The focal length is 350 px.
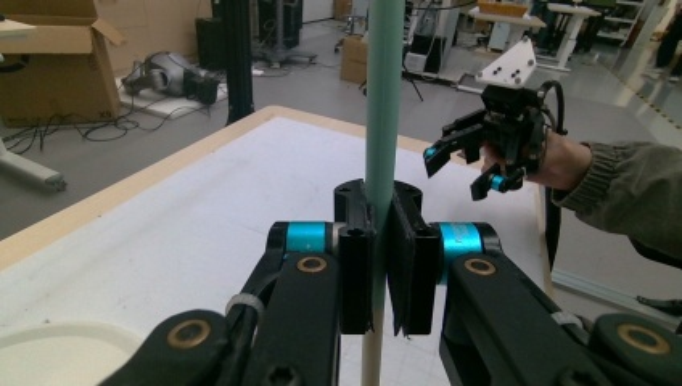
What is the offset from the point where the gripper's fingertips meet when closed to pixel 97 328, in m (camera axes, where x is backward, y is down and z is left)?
(-0.169, 0.104, 0.209)

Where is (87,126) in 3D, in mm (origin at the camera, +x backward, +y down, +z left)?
(-2010, -385, 1473)

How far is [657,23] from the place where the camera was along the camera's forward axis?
4.218 meters

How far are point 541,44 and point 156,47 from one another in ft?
15.969

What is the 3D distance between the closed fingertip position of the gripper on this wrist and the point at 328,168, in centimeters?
45.5

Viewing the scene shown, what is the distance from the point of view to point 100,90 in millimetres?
1991

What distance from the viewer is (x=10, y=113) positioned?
6.158 ft

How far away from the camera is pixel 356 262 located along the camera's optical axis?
8.1 cm

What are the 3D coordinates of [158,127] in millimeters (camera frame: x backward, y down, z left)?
(-2086, -388, 1098)

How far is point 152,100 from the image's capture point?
2329 millimetres

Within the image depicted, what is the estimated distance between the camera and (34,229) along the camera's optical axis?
1.279ft

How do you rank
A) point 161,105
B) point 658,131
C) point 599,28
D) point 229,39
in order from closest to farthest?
point 229,39 → point 161,105 → point 658,131 → point 599,28

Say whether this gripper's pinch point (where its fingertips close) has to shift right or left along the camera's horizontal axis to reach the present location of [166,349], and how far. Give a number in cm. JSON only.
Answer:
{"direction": "left", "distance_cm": 3.5}

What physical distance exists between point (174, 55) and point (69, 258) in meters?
2.484

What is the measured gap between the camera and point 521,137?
0.378 metres

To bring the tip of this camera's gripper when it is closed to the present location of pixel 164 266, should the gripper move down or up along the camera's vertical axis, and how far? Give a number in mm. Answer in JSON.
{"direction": "down", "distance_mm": 69}

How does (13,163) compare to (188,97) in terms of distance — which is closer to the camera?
(13,163)

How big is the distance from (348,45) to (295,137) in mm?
2826

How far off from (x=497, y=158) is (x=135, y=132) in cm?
213.0

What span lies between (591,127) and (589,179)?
120.72 inches

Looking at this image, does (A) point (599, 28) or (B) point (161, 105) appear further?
(A) point (599, 28)

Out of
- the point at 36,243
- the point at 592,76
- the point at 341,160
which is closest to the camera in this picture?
the point at 36,243

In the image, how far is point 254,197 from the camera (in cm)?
47.9

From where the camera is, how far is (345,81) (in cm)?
327.0

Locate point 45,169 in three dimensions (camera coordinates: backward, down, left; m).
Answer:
(-1.484, -0.098, 1.267)

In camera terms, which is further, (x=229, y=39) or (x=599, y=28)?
(x=599, y=28)

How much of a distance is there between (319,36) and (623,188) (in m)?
5.165
